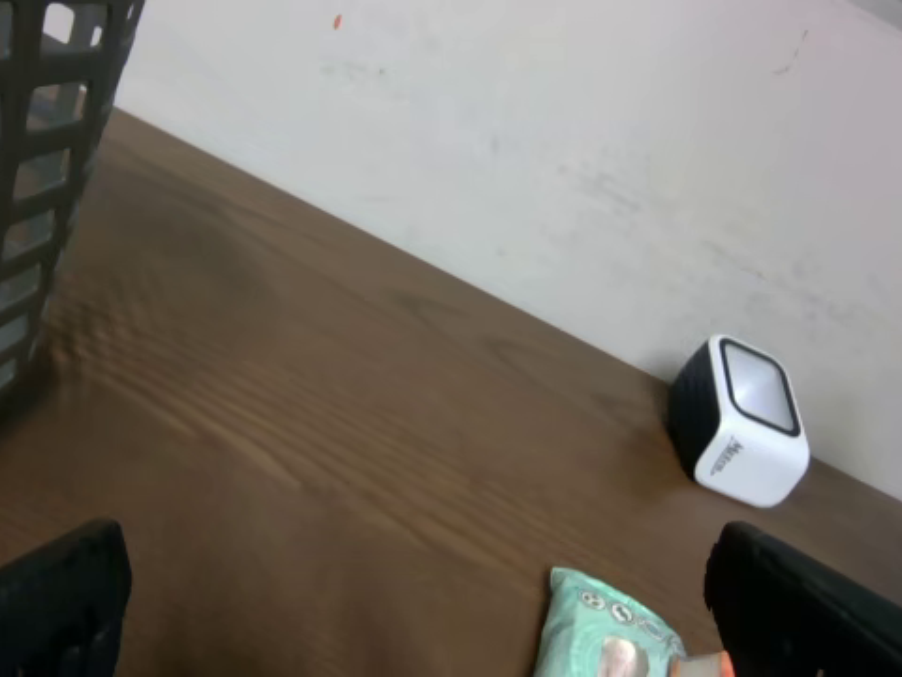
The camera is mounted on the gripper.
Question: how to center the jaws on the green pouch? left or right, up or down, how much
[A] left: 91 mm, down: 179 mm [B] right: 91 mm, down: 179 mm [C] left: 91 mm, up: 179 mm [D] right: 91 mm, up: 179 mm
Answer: B

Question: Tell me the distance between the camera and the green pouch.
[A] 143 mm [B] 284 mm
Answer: B

